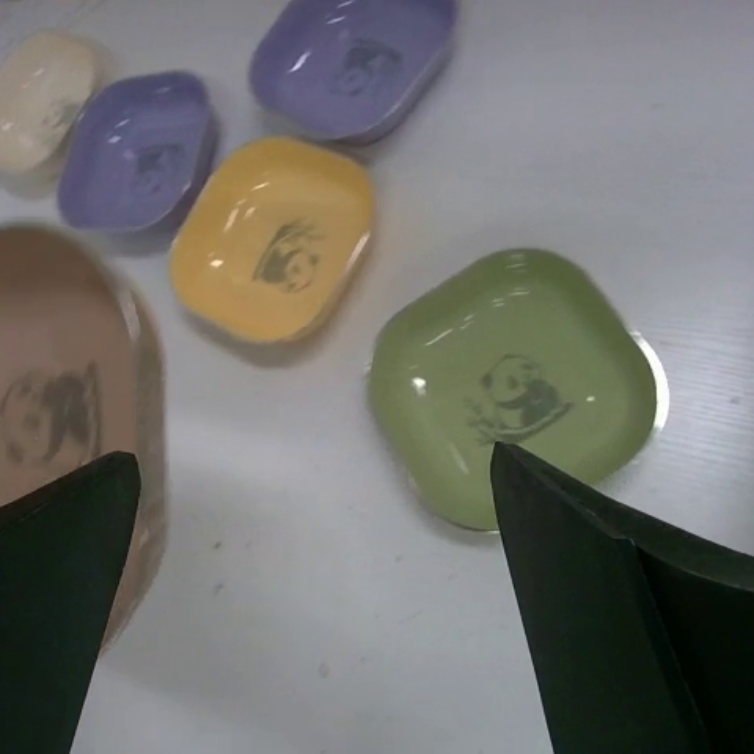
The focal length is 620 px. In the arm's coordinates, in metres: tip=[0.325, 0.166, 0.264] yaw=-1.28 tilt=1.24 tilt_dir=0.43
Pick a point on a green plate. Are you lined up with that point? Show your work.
Green plate: at (516, 354)
Going straight down, the gripper lands at: (484, 541)
Offset right in the image ≈ 0.029 m
Offset up in the image ≈ 0.106 m
Image right, in the arm's axes = (cos(yaw), sin(yaw)) = (cos(-1.28), sin(-1.28)) = (0.287, -0.958)
Image up, in the arm's axes = (-sin(yaw), cos(yaw)) = (0.958, 0.287)
Move = offset right · image right + offset up · image up = 0.029 · (0.287, -0.958) + 0.106 · (0.958, 0.287) = (0.110, 0.003) m
New position = tip + move = (0.325, 0.166) + (0.110, 0.003) = (0.435, 0.169) m
Distance to move = √(0.110² + 0.003²) = 0.110 m
Lined up (within 0.02 m)? 0.110 ≥ 0.02, so no
